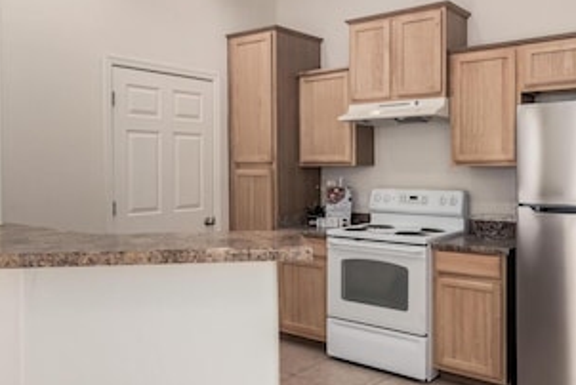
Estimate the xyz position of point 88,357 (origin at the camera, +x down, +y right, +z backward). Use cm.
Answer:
(45, -55, -155)

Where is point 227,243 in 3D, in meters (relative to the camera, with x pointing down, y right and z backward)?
(0.14, -0.16, -1.53)

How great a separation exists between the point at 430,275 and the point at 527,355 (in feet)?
2.39

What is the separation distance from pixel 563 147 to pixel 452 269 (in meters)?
1.03

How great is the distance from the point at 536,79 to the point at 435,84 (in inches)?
25.2

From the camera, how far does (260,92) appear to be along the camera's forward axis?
4.34m

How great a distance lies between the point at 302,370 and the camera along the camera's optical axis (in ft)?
12.3

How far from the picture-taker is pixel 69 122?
3.51 metres

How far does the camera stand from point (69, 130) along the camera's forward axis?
351 centimetres

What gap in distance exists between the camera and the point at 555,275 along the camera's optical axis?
285 cm

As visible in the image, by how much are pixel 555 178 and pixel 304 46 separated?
2.43 metres

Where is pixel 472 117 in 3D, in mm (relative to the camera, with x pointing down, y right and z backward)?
(-500, 1215, -3546)

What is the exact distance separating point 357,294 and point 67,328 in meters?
2.50

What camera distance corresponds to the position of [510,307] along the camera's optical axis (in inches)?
129

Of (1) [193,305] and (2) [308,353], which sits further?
(2) [308,353]

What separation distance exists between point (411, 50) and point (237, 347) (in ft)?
8.99

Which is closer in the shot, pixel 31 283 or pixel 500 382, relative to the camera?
pixel 31 283

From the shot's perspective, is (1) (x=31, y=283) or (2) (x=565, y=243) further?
(2) (x=565, y=243)

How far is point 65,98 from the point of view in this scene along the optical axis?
3481 mm

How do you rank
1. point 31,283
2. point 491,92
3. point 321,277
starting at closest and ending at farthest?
point 31,283
point 491,92
point 321,277

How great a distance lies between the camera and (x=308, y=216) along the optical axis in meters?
4.61

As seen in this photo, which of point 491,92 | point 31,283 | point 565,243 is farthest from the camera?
point 491,92

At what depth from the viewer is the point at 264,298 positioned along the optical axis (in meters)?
1.64
